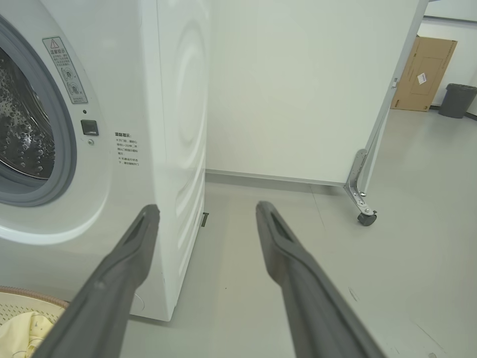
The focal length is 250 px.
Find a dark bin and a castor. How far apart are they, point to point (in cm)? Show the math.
Dark bin: at (458, 99), depth ≈ 229.0 cm
Castor: at (366, 219), depth ≈ 85.6 cm
Difference across the image ≈ 207.4 cm
Depth difference = 229.0 - 85.6 = 143.4 cm
Straight-line distance = √(difference across the image² + depth difference²) = √(207.4² + 143.4²) = 252.1 cm
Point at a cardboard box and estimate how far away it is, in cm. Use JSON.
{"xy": [423, 75], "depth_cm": 228.0}
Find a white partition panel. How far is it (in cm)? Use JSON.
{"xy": [298, 90], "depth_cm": 83.3}
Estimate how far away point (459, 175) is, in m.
1.22
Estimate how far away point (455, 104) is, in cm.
231.7
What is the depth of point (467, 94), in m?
2.25
